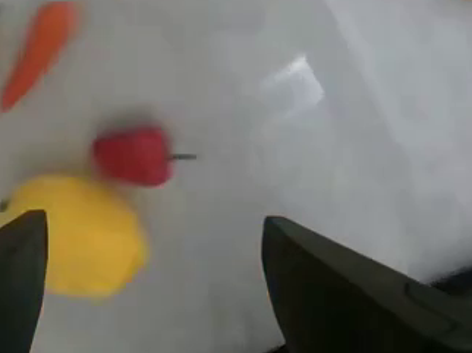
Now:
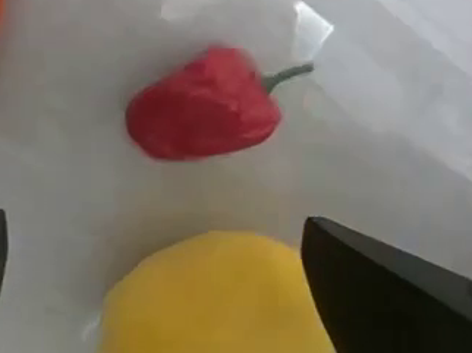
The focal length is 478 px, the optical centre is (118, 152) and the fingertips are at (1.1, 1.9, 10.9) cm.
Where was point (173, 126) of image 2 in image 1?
[113, 162]
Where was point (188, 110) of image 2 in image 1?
[123, 159]
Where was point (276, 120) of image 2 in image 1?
[166, 179]
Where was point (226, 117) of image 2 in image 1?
[141, 170]
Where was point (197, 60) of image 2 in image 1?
[137, 133]
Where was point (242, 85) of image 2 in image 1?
[153, 157]
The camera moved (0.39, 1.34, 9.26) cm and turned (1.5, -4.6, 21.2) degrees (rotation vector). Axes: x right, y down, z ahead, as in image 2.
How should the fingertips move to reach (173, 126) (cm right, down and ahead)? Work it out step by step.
Match in image 1: (113, 162)
Lens distortion: small
Without the rotation = (113, 162) rotated by (-1.5, 4.6, -21.2) degrees = (157, 168)
Shift in y = 168 - 126 = 42 px
Pixels from centre = 168 - 152 = 16 px
Depth = (focal length * move down - pixels from centre * move ahead) / shift = (478 * 1.34 - 16 * 9.26) / 42 = (640.52 - 148.16) / 42 = 492.36 / 42 = 11.7 cm
Right of the camera = (x - centre x) * depth / focal length = (173 - 118) * 11.7 / 478 = 1.3 cm
Down from the camera = (y - centre y) * depth / focal length = (126 - 152) * 11.7 / 478 = -0.6 cm
Offset = (right, down, depth) - fingertips = (1.3, -0.6, 11.7) - (1.1, 1.9, 10.9) = (0.2, -2.5, 0.8) cm
Between the fingers? no
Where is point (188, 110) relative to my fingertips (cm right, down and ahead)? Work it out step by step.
Match in image 1: (123, 159)
Lens distortion: small
Without the rotation = (123, 159) rotated by (-1.5, 4.6, -21.2) degrees = (165, 162)
Shift in y = 162 - 110 = 52 px
Pixels from centre = 162 - 152 = 10 px
Depth = (focal length * move down - pixels from centre * move ahead) / shift = (478 * 1.34 - 10 * 9.26) / 52 = (640.52 - 92.6) / 52 = 547.92 / 52 = 10.5 cm
Right of the camera = (x - centre x) * depth / focal length = (188 - 118) * 10.5 / 478 = 1.5 cm
Down from the camera = (y - centre y) * depth / focal length = (110 - 152) * 10.5 / 478 = -0.9 cm
Offset = (right, down, depth) - fingertips = (1.5, -0.9, 10.5) - (1.1, 1.9, 10.9) = (0.4, -2.8, -0.4) cm
Between the fingers? no
